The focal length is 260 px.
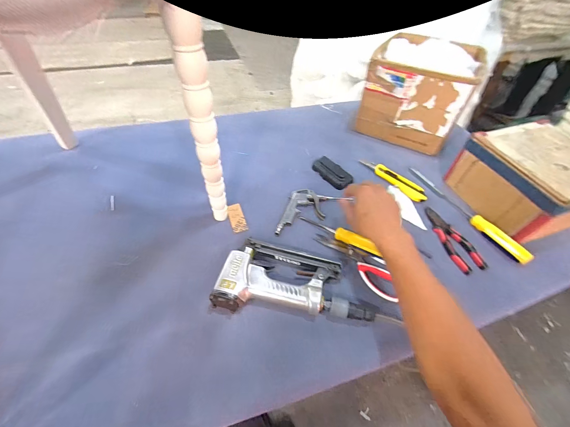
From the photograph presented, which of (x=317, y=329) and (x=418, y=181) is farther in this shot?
(x=418, y=181)

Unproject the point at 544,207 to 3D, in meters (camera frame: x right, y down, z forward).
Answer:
(0.450, -0.010, 0.451)

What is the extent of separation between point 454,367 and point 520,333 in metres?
1.309

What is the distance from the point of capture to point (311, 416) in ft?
3.033

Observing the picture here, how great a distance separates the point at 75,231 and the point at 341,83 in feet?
4.316

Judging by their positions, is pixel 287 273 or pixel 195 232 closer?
pixel 287 273

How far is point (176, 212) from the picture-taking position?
555 millimetres

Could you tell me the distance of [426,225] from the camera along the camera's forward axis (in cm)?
54.9

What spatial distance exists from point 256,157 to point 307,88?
1084 millimetres

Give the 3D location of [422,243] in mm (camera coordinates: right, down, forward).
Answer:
(287, 62, 544)

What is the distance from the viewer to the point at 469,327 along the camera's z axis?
0.309 meters

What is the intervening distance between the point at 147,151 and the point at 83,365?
45.0 centimetres

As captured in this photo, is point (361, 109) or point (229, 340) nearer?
point (229, 340)

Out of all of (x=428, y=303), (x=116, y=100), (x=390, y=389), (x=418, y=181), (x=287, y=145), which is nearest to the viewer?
(x=428, y=303)

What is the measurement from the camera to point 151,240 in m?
0.505

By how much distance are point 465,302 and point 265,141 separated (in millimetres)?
589

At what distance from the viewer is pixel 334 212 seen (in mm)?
559

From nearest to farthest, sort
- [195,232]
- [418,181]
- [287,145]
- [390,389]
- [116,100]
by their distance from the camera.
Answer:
1. [195,232]
2. [418,181]
3. [287,145]
4. [390,389]
5. [116,100]

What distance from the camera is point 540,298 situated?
1.536 ft

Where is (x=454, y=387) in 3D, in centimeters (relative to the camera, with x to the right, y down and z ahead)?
(18.2, 18.7, 27.9)

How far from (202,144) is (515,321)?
155.5 centimetres

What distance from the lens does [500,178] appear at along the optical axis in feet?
1.686

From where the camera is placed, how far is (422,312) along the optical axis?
323 millimetres
